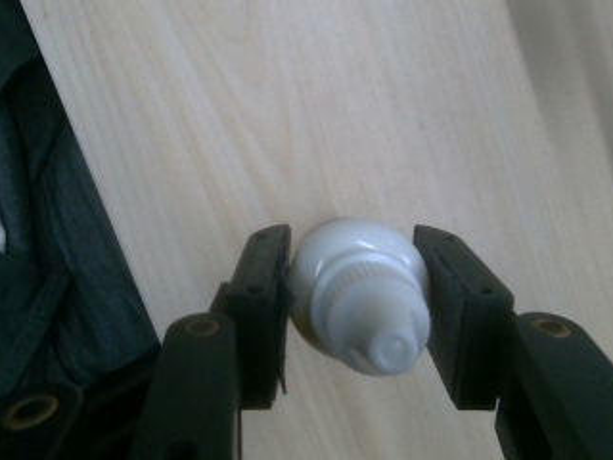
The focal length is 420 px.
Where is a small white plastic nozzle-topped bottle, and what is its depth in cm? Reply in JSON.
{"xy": [359, 275], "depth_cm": 7.7}
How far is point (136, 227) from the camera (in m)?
0.14
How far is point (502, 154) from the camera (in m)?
0.15
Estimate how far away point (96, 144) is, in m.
0.14
